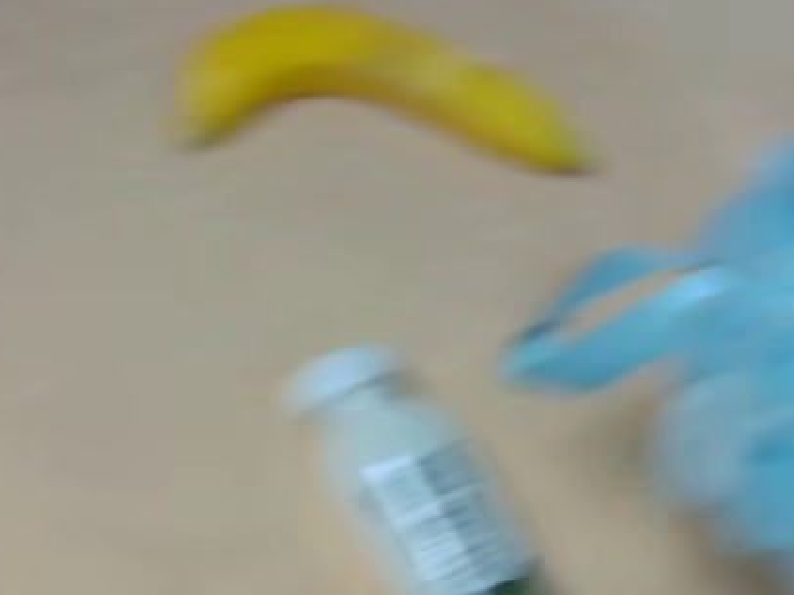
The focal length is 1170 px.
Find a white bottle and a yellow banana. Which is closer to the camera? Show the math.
White bottle: pixel (441, 539), depth ~ 42.8 cm
Yellow banana: pixel (381, 80), depth ~ 52.4 cm
Depths: 42.8 < 52.4
Closer to the camera: white bottle
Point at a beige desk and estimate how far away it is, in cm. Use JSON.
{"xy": [55, 478], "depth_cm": 43.9}
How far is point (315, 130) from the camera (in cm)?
52.1
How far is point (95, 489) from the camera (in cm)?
44.2
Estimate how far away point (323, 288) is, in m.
0.495
